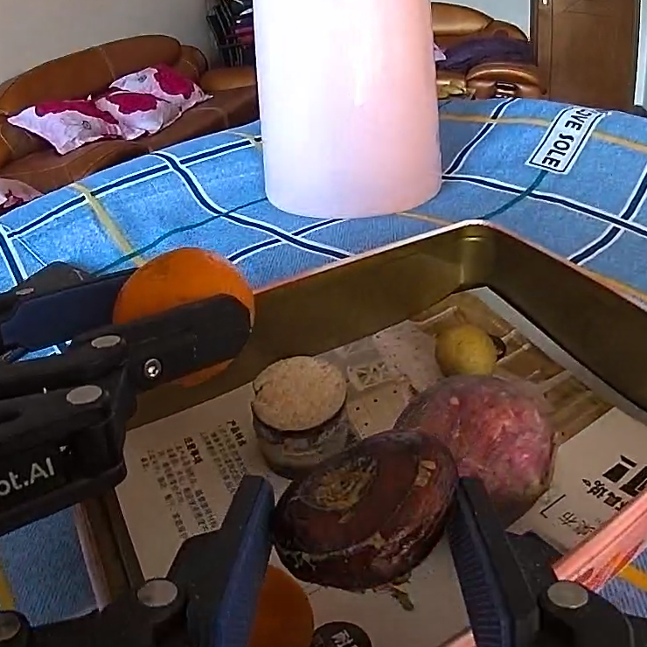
With a single light equally far from each, which of the tall pink container at (343, 28) or the dark reddish-brown wrinkled fruit at (367, 513) would shade a tinier patch of the surface behind it?
The dark reddish-brown wrinkled fruit
If this photo were rotated 180 degrees, which would then sit nearer the bottom edge, the small yellow-brown round fruit at (464, 347) or the dark reddish-brown wrinkled fruit at (367, 513)?
The small yellow-brown round fruit
Sliding a ruler held flat across the picture from its bottom edge upward, which of the dark reddish-brown wrinkled fruit at (367, 513) or the small yellow-brown round fruit at (464, 347) does the ruler reach first?
The dark reddish-brown wrinkled fruit
First claim: the small yellow-brown round fruit at (464, 347) is nearer the camera than the dark reddish-brown wrinkled fruit at (367, 513). Second claim: the dark reddish-brown wrinkled fruit at (367, 513) is nearer the camera than the small yellow-brown round fruit at (464, 347). Which is false, the first claim or the second claim?
The first claim
Comparing the dark reddish-brown wrinkled fruit at (367, 513) with the tall pink container at (343, 28), is it an error to call the dark reddish-brown wrinkled fruit at (367, 513) the larger one?
Yes
Was the camera aimed too far left to have the small yellow-brown round fruit at (464, 347) centred?
Yes
